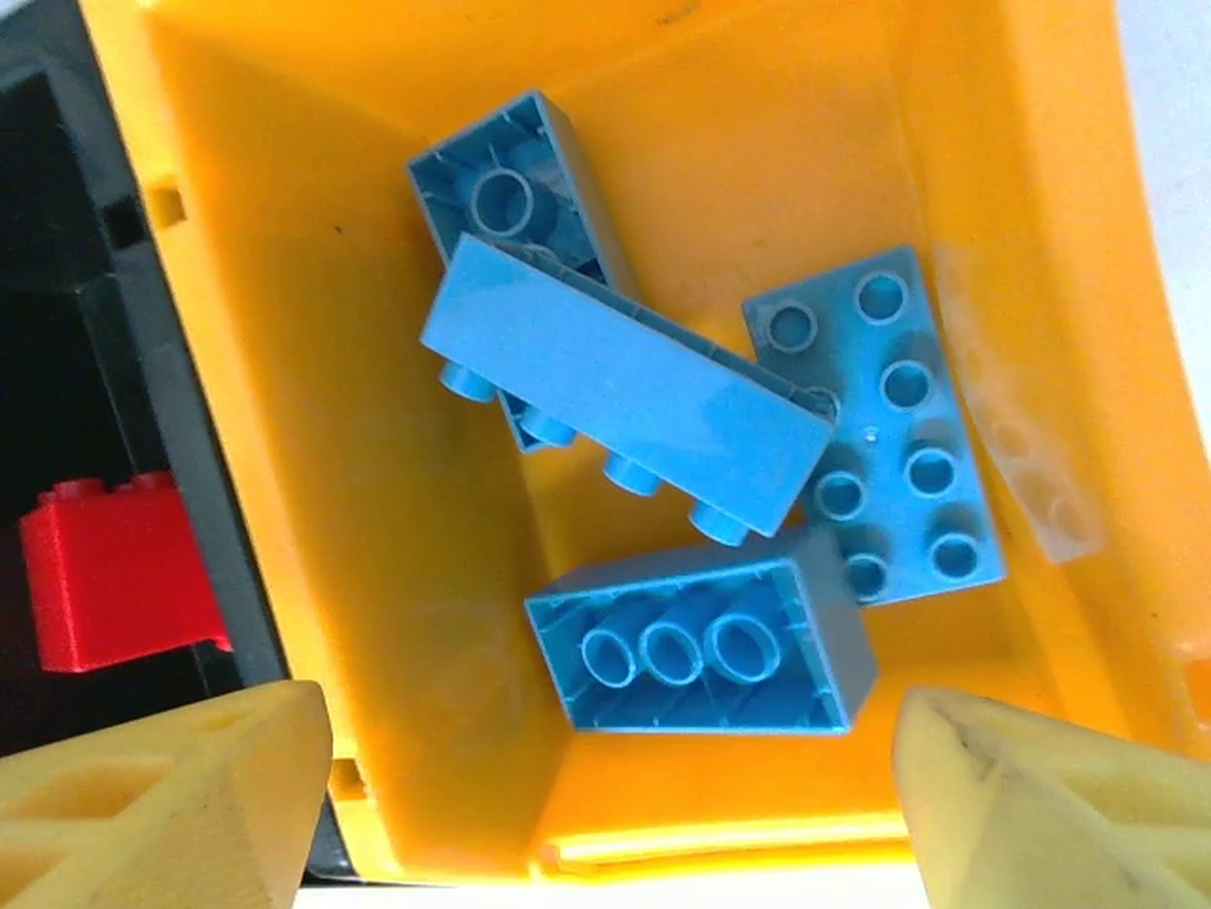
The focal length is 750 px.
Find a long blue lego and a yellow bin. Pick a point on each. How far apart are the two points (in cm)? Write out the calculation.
Long blue lego: at (691, 417), depth ≈ 10.9 cm
Yellow bin: at (776, 141), depth ≈ 14.9 cm
Gap in the image plane ≈ 6.2 cm
Depth gap = 14.9 - 10.9 = 4.0 cm
Total distance = sqrt(gap in the image plane^2 + depth gap^2) = sqrt(6.2^2 + 4.0^2) = 7.4 cm
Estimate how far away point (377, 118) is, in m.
0.14
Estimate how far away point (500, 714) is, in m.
0.15
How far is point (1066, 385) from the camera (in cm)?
8.4
